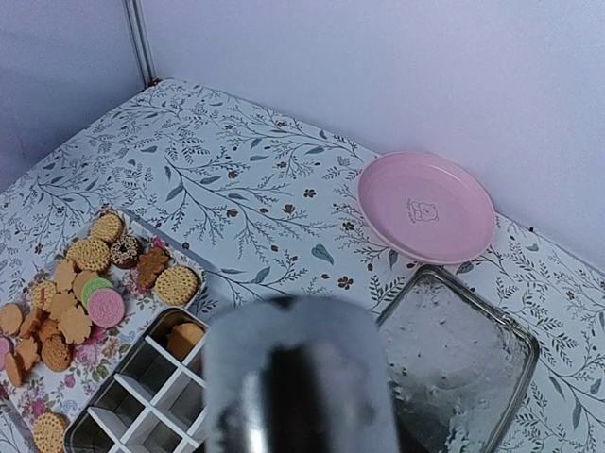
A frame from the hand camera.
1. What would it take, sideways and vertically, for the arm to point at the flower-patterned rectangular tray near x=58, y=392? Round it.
27 cm left and 18 cm down, roughly.
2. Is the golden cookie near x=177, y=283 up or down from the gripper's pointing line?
The gripper should go down.
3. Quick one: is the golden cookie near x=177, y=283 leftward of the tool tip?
yes
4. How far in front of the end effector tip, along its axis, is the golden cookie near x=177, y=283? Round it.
Around 21 cm to go.
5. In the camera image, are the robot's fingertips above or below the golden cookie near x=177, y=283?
The robot's fingertips appear below the golden cookie near x=177, y=283 in the camera image.
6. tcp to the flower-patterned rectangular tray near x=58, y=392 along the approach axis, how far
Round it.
8 cm more.
